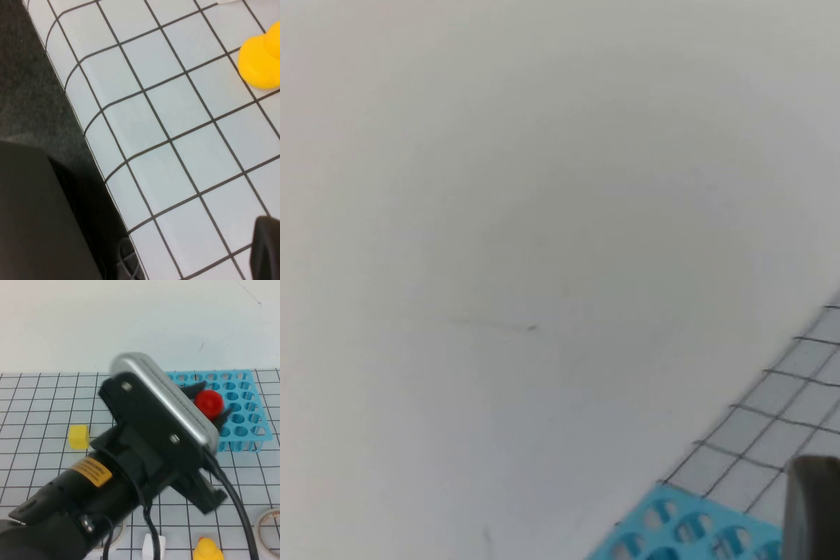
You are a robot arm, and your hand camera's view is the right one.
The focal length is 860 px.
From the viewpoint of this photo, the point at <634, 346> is 0.65 meters away.
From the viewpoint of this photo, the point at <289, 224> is 0.51 meters away.
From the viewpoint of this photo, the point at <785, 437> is 0.65 meters away.
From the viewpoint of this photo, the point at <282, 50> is 0.50 meters away.
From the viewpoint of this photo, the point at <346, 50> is 0.52 meters away.
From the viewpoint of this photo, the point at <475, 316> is 0.57 meters away.
